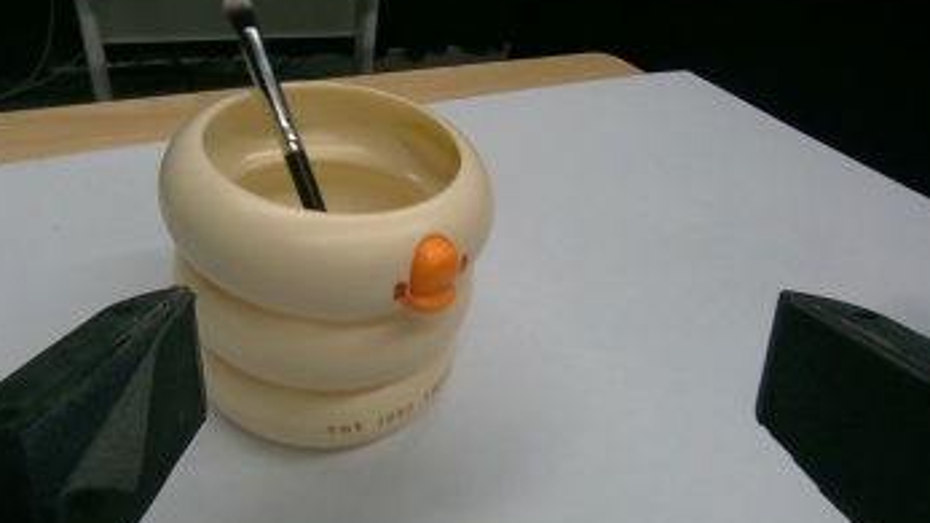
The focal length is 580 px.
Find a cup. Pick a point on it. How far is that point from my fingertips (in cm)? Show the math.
Where the fingertips would meet: pixel (476, 315), depth ≈ 11.2 cm
Cup: pixel (325, 264), depth ≈ 14.9 cm
Ahead = object depth - fingertip depth = 14.9 - 11.2 = 3.7 cm
Right of the fingertips ≈ -3.5 cm
Down from the fingertips ≈ -1.1 cm
Total distance = √(ahead² + right² + down²) = √(3.7² + (-3.5)² + (-1.1)²) = 5.2 cm
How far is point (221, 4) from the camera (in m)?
1.523
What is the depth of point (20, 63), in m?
1.623
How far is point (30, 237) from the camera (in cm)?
26.5
